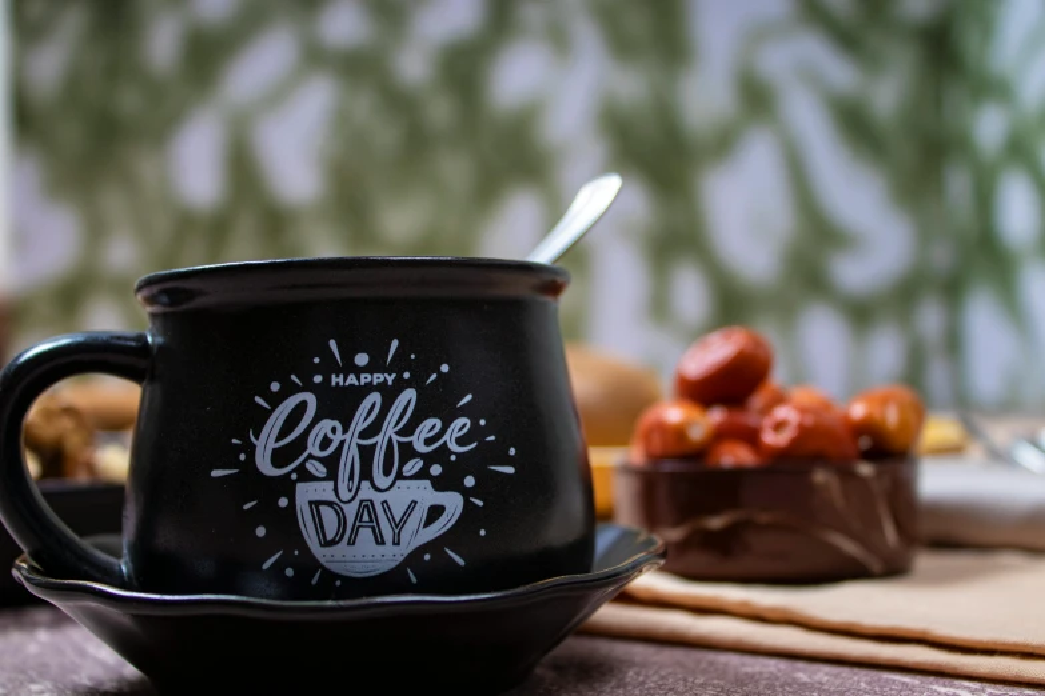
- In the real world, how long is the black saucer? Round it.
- Around 13 cm.
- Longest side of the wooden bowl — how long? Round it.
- Around 9 cm.
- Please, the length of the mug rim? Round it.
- Around 10 cm.
